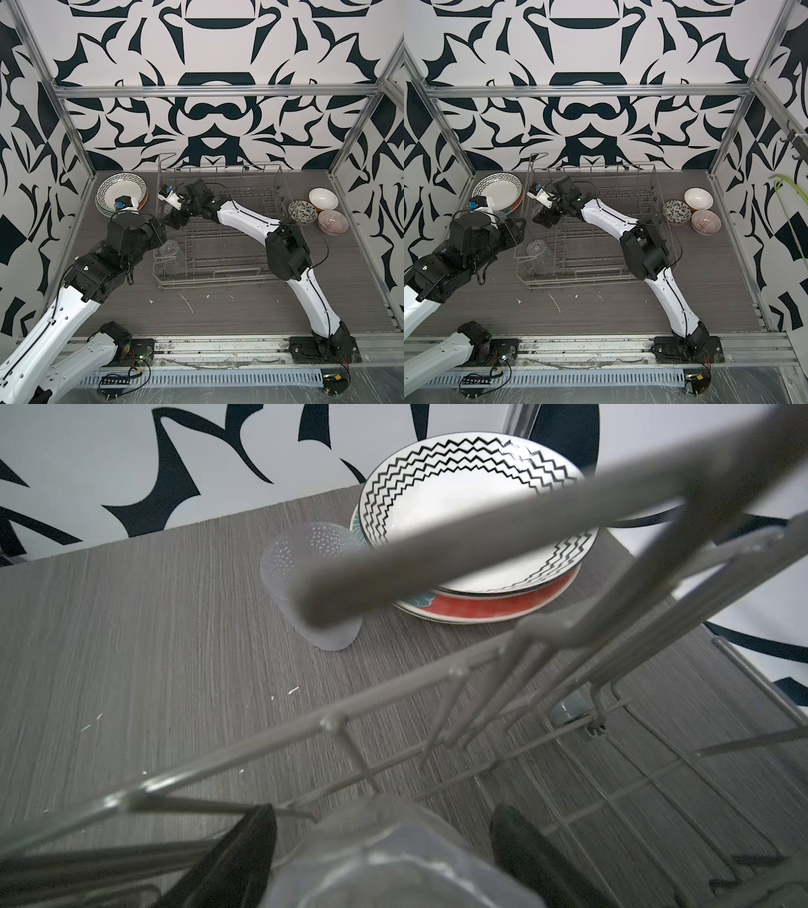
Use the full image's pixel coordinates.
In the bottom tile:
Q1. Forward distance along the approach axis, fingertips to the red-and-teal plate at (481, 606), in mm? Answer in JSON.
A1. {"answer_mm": 135}

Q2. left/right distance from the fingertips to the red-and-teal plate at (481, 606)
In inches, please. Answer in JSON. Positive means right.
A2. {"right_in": 2.5}

